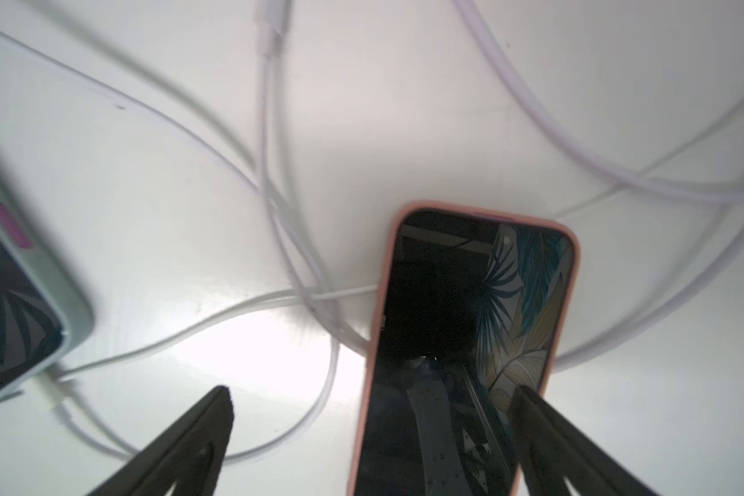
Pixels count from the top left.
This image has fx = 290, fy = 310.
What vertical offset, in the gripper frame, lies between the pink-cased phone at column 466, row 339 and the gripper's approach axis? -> 0.002 m up
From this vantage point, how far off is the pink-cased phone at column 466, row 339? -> 0.116 m
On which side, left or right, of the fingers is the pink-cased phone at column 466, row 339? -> Right
